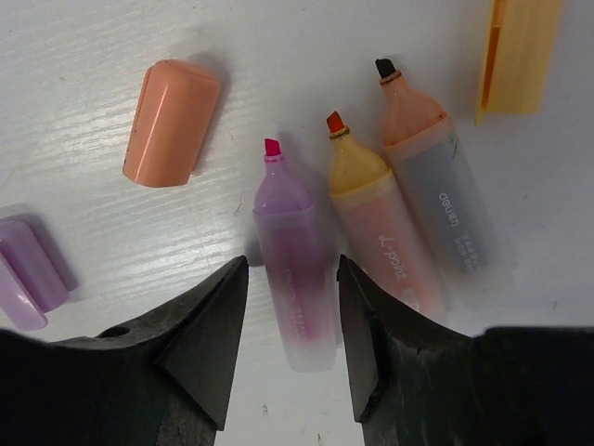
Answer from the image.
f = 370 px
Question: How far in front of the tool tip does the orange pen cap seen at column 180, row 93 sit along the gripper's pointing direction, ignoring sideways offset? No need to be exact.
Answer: 17 mm

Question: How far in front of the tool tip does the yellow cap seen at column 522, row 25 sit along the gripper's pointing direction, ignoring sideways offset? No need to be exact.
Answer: 24 mm

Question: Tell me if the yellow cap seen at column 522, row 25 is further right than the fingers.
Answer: yep

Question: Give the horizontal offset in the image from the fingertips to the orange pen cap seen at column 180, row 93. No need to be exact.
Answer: 32 mm to the left

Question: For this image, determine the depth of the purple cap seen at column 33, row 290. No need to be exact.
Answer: 148 mm

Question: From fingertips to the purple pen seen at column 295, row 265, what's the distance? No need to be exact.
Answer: 12 mm

